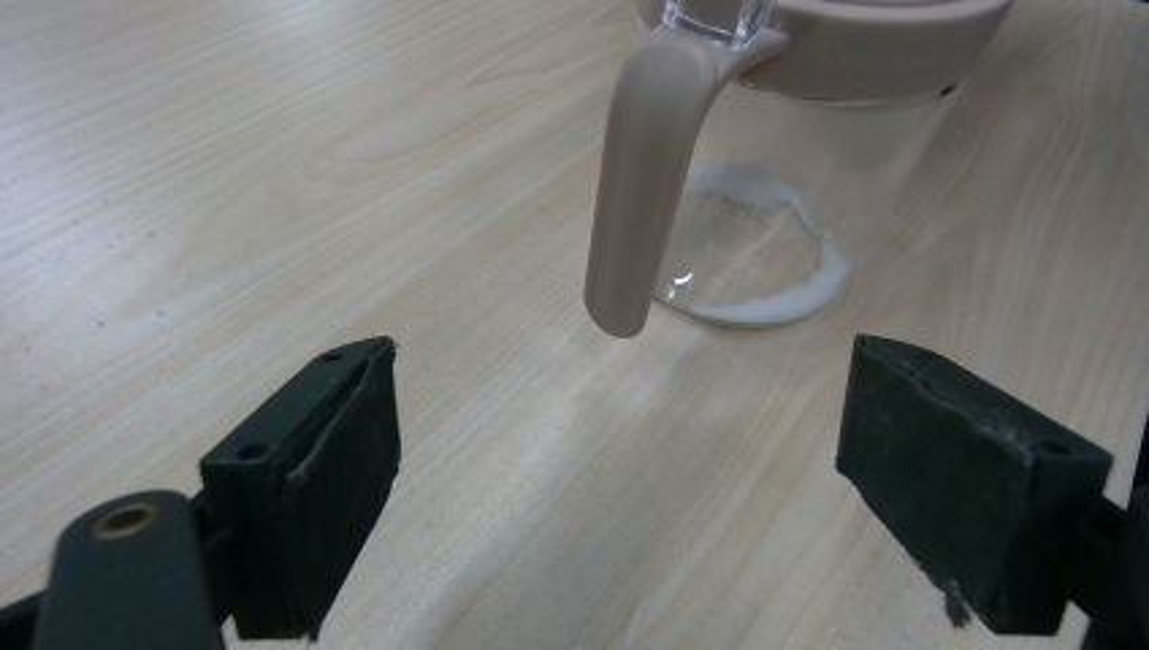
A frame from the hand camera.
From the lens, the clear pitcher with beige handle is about two hundred seven millimetres away.
